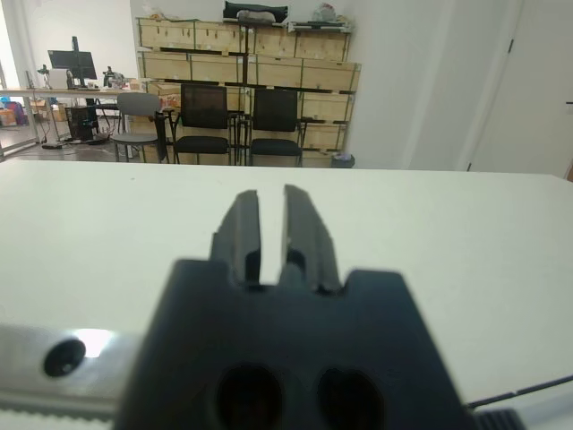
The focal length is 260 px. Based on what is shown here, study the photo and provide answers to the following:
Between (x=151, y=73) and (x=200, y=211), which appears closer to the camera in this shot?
(x=200, y=211)

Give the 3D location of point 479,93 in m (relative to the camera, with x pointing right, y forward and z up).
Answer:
(1.390, 1.738, 0.819)

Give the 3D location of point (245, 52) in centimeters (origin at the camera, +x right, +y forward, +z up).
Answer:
(-21.7, 229.3, 142.5)

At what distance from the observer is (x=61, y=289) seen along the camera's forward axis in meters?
0.249

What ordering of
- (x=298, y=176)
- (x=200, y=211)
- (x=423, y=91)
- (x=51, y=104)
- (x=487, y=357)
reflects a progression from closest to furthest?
(x=487, y=357)
(x=200, y=211)
(x=298, y=176)
(x=423, y=91)
(x=51, y=104)

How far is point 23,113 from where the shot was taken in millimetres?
3267

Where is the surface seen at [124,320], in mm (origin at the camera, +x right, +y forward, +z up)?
(-123, 223, -88)

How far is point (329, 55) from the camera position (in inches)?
91.89

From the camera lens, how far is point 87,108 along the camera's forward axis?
3140 mm

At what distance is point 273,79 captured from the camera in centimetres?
231.2

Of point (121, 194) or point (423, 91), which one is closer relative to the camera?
point (121, 194)

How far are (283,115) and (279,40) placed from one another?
65.0 centimetres

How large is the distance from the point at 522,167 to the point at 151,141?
244.9cm

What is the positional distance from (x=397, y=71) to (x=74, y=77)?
3193 millimetres

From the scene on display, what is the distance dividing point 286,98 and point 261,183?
193.3cm

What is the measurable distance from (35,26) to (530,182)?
4.540m

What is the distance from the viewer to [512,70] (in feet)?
5.158

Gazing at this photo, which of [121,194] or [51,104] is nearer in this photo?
[121,194]

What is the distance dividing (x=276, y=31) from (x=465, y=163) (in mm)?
1838

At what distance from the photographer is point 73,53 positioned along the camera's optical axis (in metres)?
2.700

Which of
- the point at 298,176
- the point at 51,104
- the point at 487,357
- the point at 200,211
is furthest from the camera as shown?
the point at 51,104

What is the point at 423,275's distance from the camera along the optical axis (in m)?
0.292

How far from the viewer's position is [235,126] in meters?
2.307
